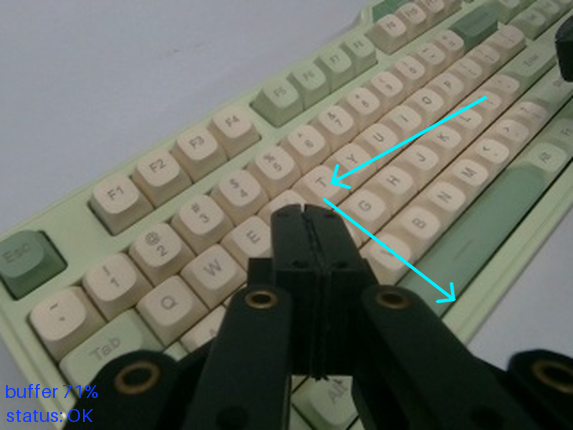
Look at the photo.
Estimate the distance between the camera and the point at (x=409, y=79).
It's 198 mm away.
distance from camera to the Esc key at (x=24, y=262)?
About 124 mm from the camera.
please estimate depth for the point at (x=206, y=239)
Around 141 mm.
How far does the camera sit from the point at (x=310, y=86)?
Estimated at 184 mm.
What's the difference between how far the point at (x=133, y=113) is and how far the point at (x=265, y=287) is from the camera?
148 mm more distance.
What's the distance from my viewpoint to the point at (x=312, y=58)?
The depth is 199 mm.
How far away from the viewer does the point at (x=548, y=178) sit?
Around 176 mm.
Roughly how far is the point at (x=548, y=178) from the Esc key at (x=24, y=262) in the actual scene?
roughly 211 mm
